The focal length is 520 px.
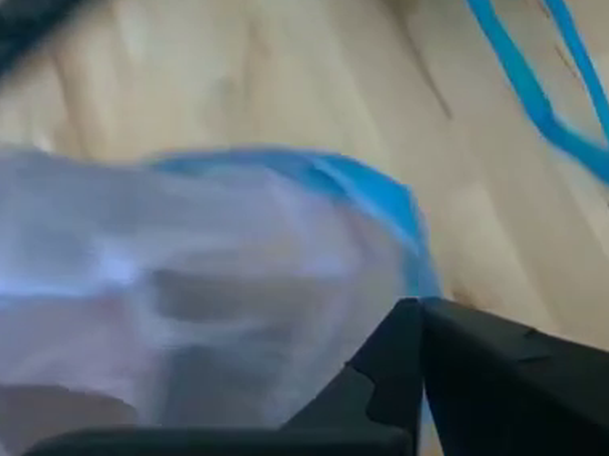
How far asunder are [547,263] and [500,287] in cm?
3.0

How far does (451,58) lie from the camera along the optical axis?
1.107ft

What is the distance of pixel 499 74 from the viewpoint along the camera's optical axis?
1.045 ft

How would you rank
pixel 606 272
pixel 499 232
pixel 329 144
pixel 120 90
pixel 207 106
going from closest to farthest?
pixel 606 272 → pixel 499 232 → pixel 329 144 → pixel 207 106 → pixel 120 90

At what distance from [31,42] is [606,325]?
57.8 cm

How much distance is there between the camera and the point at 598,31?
291 millimetres

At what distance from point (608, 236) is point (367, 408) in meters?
0.264

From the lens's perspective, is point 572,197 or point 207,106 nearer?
point 572,197

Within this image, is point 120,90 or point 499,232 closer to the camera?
point 499,232

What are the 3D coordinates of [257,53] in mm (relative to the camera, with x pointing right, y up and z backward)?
(-37, 141, -426)

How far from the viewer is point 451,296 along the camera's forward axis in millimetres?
311

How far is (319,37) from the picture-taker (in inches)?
15.61

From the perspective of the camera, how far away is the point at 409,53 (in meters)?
0.355

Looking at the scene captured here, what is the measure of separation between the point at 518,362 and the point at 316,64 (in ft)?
1.183

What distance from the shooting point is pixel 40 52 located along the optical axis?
1.885 feet

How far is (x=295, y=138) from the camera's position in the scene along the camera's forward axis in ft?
1.285

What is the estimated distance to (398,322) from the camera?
0.090m

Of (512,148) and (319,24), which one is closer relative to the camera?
(512,148)

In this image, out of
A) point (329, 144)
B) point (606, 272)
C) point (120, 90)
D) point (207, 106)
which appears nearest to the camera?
point (606, 272)

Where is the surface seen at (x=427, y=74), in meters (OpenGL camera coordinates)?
(0.084, 0.105, -0.345)

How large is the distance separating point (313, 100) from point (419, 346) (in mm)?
329

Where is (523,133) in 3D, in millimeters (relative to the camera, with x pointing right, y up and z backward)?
(134, 58, -304)

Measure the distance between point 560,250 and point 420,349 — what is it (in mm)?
239
